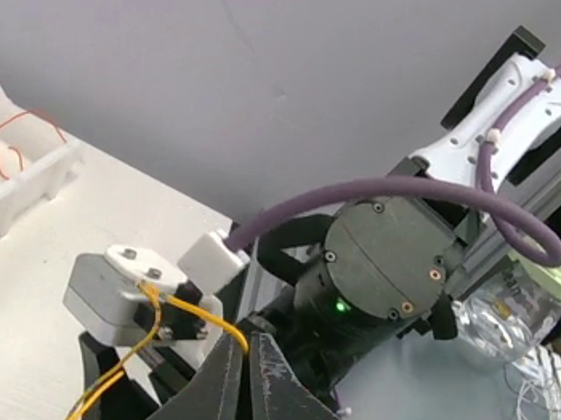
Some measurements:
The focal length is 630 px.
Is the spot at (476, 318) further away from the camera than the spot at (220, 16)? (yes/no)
yes
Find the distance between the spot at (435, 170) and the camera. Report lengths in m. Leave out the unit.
0.403
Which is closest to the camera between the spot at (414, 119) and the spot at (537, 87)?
spot at (537, 87)
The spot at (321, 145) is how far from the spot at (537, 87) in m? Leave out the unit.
0.411
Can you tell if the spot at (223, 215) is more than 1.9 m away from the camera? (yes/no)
no
